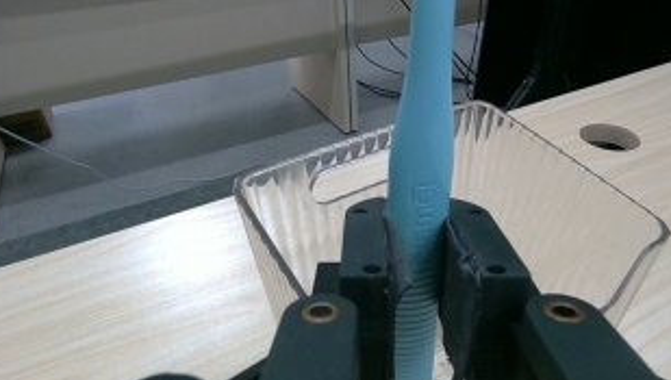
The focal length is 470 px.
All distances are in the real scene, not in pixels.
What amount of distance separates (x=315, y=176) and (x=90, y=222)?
4.999 ft

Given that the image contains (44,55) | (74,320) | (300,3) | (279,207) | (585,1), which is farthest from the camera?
(300,3)

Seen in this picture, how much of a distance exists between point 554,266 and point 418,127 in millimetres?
126

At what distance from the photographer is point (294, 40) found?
5.115ft

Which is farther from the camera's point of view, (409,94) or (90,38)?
(90,38)

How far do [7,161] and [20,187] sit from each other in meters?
0.237

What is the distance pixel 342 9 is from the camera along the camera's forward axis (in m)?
1.544

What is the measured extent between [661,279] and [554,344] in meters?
0.252

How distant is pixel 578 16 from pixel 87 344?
1358mm

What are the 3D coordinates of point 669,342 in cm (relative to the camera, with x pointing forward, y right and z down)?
(22.0, 16.8, 7.6)

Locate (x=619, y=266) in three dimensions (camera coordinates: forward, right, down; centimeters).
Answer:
(15.2, 9.7, 2.6)

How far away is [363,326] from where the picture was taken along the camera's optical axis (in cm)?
7.7

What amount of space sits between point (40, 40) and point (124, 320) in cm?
128.2

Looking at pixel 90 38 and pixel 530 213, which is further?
pixel 90 38

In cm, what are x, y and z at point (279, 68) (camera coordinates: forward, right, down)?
(246.7, -28.2, -62.1)

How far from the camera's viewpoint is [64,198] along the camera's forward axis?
162.0 cm

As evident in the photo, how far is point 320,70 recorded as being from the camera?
183.9 centimetres

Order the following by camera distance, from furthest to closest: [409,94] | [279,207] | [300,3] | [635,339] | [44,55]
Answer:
[300,3] > [44,55] > [635,339] > [279,207] > [409,94]

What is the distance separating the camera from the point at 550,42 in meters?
1.297

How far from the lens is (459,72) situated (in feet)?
5.739

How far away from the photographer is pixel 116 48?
1.370 metres

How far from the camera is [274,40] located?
1533 millimetres

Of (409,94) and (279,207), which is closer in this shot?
(409,94)
